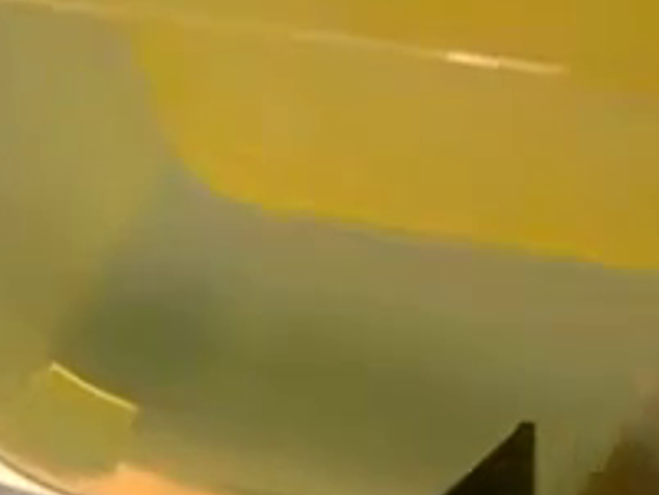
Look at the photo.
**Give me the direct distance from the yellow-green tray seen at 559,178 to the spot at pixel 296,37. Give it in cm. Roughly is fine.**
11 cm

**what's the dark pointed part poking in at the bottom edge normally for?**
gripping and picking things up

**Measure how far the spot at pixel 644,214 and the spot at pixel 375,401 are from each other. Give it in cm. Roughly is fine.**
6 cm

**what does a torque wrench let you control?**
how tightly a fastener is turned

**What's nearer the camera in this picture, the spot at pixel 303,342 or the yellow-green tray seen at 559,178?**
The yellow-green tray seen at 559,178

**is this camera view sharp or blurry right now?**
The view is blurry.

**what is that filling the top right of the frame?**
a smooth, plain yellow surface

